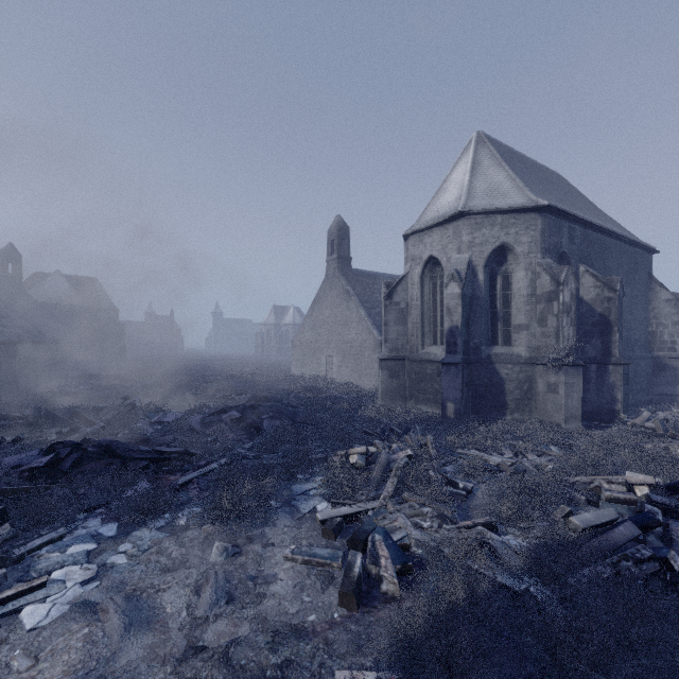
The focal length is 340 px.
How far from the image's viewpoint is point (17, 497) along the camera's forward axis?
5285mm

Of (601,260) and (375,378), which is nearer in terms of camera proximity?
(601,260)

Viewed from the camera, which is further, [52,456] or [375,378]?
[375,378]

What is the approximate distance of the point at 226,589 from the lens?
3.88 metres

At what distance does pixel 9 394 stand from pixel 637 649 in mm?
22122

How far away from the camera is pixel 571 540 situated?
4.00 metres

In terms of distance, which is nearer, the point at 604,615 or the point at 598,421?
the point at 604,615

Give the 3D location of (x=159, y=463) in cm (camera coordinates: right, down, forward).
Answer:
(-388, 267, 733)

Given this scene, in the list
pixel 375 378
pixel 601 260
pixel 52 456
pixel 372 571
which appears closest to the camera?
pixel 372 571

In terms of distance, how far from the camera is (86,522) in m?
5.22

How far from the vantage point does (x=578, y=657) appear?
2.72 metres

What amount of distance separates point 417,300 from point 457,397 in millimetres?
4528

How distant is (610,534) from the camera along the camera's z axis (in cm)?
427

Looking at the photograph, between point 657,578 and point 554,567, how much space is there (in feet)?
3.11

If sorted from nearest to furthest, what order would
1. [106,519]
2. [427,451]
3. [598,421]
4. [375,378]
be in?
[106,519] → [427,451] → [598,421] → [375,378]

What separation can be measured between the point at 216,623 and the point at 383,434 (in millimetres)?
6174

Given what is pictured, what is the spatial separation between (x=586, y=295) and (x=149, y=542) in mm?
15200

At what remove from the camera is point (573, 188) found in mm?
17672

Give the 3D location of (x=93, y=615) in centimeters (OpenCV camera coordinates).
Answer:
(-252, 283, 348)

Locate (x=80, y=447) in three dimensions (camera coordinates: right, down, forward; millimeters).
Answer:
(-5289, 2196, 6922)

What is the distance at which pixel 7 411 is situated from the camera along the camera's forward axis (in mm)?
11992

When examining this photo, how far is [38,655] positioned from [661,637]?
17.8 ft

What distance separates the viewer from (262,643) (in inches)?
126
